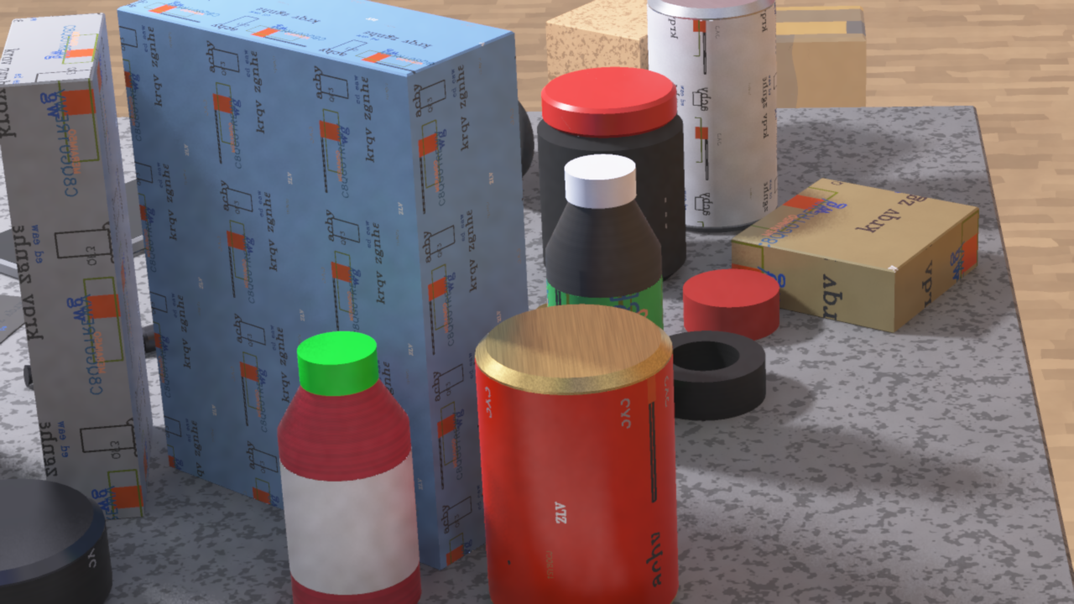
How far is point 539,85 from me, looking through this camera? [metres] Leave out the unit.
4.15
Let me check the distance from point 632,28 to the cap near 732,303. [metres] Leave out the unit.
0.21
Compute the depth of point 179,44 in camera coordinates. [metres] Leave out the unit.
1.02
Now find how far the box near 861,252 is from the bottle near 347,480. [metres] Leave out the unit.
0.36
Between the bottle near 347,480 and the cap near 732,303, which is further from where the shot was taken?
cap
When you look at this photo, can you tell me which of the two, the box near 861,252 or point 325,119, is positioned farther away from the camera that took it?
box near 861,252
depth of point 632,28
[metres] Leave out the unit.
1.36
